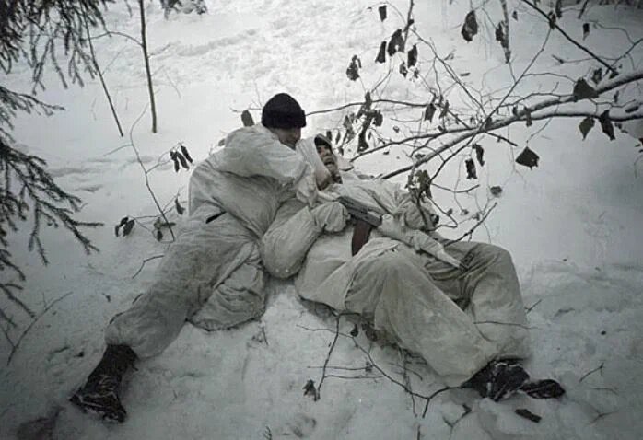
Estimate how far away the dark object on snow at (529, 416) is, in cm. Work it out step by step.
Edges: (516, 408), (540, 421)
Physical size ≈ 11.6 cm
Size in the image = √((540 - 516)² + (421 - 408)²) = 27 px
Focal length ≈ 460 px
Depth = focal length × physical size / size in the image = 460 × 11.6 / 27 = 197.6 cm
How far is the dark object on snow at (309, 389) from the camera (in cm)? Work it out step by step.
Edges: (308, 379), (315, 401)
Physical size ≈ 10.6 cm
Size in the image = √((315 - 308)² + (401 - 379)²) = 23 px
Depth = focal length × physical size / size in the image = 460 × 10.6 / 23 = 212.0 cm
